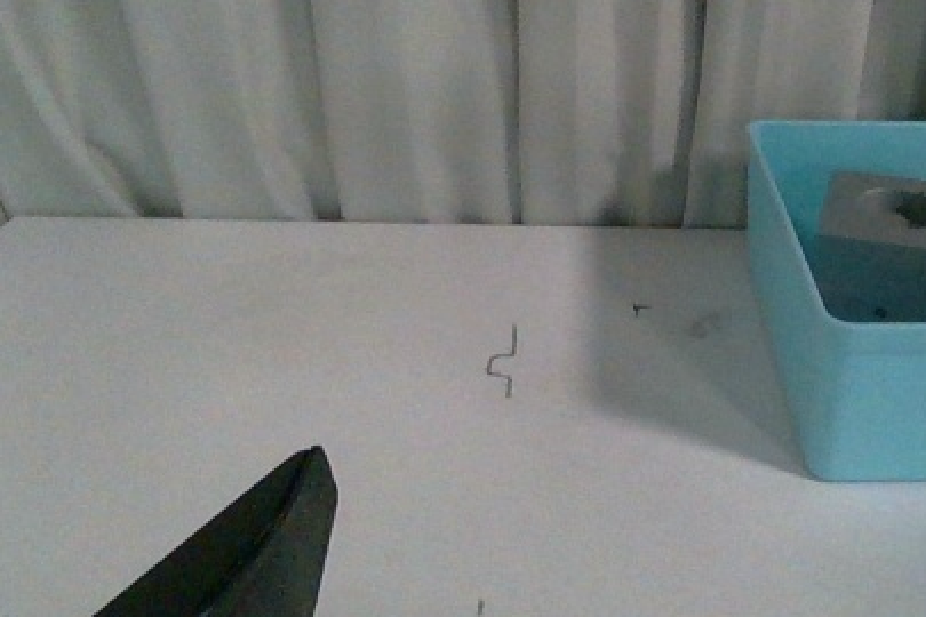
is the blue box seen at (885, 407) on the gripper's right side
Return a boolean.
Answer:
True
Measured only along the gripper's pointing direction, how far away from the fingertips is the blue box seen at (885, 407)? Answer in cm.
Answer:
I'd say 26.0 cm.
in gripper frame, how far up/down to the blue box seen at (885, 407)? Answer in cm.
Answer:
You'd move 20.2 cm down.
